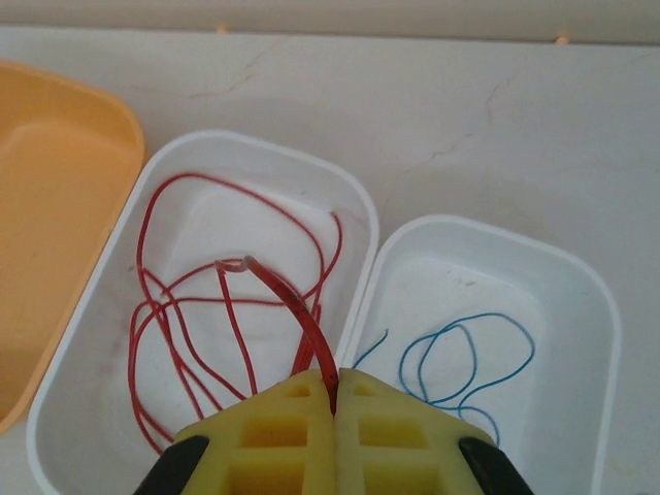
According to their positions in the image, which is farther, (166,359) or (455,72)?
(455,72)

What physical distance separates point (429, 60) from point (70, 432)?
1.328ft

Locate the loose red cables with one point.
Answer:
(196, 299)

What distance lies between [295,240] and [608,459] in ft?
0.94

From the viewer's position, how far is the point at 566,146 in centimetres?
35.7

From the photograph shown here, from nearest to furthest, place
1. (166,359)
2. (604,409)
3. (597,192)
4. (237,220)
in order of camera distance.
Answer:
(604,409) → (166,359) → (237,220) → (597,192)

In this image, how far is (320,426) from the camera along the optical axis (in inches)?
2.64

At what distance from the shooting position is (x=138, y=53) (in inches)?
14.26

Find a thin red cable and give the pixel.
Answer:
(293, 304)

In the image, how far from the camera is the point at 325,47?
0.37m

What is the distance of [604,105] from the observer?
0.37 m

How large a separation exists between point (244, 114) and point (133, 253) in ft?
0.50

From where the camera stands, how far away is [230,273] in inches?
12.41

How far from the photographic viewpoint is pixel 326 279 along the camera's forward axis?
12.42 inches

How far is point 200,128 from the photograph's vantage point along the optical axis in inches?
13.66

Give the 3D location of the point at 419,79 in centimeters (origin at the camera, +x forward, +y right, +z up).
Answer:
(36.6, 8.3, 15.2)

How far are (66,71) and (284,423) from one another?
406 mm

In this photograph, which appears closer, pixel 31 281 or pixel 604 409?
pixel 604 409

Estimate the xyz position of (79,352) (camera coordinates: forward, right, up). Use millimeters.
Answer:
(252, -156, -66)

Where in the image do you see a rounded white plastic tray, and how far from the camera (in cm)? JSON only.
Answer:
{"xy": [248, 139], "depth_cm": 27.6}
